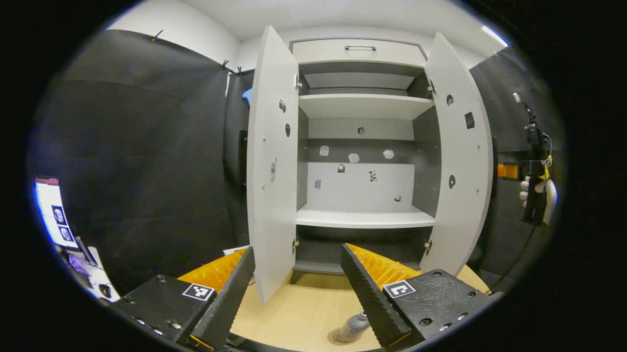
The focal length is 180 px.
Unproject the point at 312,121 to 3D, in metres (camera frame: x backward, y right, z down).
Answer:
(-0.747, 0.000, -0.279)

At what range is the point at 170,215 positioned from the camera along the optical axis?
0.632 metres

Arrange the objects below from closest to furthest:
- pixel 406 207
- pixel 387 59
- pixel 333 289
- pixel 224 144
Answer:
pixel 387 59 → pixel 333 289 → pixel 406 207 → pixel 224 144

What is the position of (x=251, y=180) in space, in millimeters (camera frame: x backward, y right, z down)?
(-266, -98, 9)

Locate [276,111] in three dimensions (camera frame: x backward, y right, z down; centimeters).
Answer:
(-33.8, -7.5, -15.5)

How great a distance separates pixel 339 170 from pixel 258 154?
51.1cm

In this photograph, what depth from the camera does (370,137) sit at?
2.340ft

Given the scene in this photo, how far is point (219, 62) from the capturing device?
810 millimetres

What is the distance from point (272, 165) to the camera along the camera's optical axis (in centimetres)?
33.7

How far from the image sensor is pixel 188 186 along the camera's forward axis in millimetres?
741

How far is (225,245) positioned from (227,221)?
0.627ft

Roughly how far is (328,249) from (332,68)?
783 mm

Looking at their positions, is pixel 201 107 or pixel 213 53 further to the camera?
pixel 213 53

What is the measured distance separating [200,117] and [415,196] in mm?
1149

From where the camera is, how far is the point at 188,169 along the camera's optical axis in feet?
2.410

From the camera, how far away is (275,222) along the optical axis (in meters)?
0.361

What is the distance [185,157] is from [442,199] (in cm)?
108.7

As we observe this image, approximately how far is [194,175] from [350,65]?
0.925m

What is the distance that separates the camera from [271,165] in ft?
1.082

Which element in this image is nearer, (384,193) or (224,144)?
(384,193)

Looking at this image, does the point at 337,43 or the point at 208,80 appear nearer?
the point at 337,43

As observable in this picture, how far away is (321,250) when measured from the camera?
64.3cm

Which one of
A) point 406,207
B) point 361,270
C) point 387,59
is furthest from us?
point 406,207
